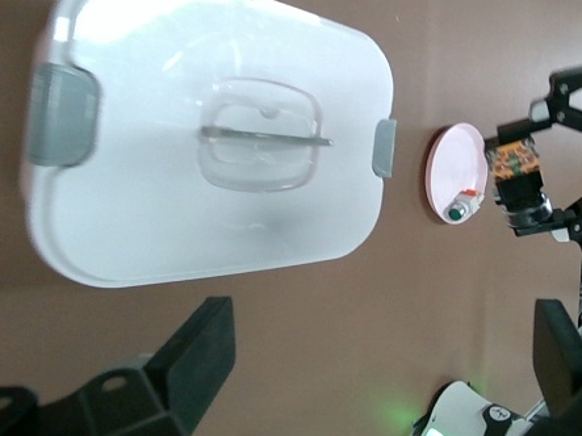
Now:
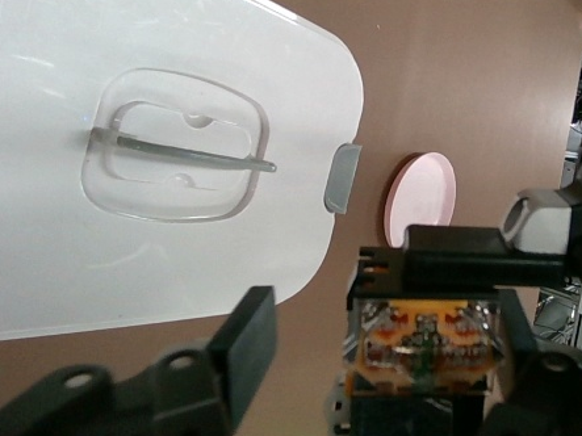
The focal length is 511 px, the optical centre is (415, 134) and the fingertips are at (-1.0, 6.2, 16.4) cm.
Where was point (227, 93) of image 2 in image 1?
[288, 90]
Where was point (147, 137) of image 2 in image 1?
[238, 128]
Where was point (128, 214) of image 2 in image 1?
[233, 188]
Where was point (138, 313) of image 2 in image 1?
[251, 261]
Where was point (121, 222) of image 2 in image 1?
[230, 194]
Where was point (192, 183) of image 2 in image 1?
[273, 161]
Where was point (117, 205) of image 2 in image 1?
[225, 182]
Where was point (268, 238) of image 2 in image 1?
[334, 199]
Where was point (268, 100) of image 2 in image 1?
[318, 91]
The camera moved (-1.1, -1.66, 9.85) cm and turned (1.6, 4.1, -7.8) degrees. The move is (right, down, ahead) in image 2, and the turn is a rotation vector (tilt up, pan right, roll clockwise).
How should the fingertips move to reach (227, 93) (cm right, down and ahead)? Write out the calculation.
Same point in image 1: (288, 90)
Lens distortion: small
With the camera's turn undone = (288, 90) rotated by (-1.6, -4.1, 7.8) degrees = (255, 84)
Parallax in x = 255 - 227 = 28 px
Pixels from centre = 255 - 415 = -160 px
Depth = (focal length * move right - pixels from centre * move ahead) / parallax = (511 * (-1.1) - (-160) * 9.85) / 28 = (-562.1 - (-1576)) / 28 = 1013.9 / 28 = 36.2 cm
Right of the camera = (x - centre x) * depth / focal length = (227 - 415) * 36.2 / 511 = -13.3 cm
Down from the camera = (y - centre y) * depth / focal length = (93 - 134) * 36.2 / 511 = -2.9 cm
Offset = (right, down, depth) - fingertips = (-13.3, -2.9, 36.2) - (-1.0, 6.2, 16.4) = (-12.3, -9.1, 19.8) cm
Between the fingers? no
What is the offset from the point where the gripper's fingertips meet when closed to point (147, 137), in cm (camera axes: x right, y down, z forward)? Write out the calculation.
Same point in image 1: (238, 128)
Lens distortion: small
With the camera's turn undone = (238, 128) rotated by (-1.6, -4.1, 7.8) degrees = (198, 115)
Parallax in x = 198 - 147 = 51 px
Pixels from centre = 198 - 415 = -217 px
Depth = (focal length * move right - pixels from centre * move ahead) / parallax = (511 * (-1.1) - (-217) * 9.85) / 51 = (-562.1 - (-2137.45)) / 51 = 1575.35 / 51 = 30.9 cm
Right of the camera = (x - centre x) * depth / focal length = (147 - 415) * 30.9 / 511 = -16.2 cm
Down from the camera = (y - centre y) * depth / focal length = (137 - 134) * 30.9 / 511 = 0.2 cm
Offset = (right, down, depth) - fingertips = (-16.2, 0.2, 30.9) - (-1.0, 6.2, 16.4) = (-15.2, -6.0, 14.5) cm
Between the fingers? no
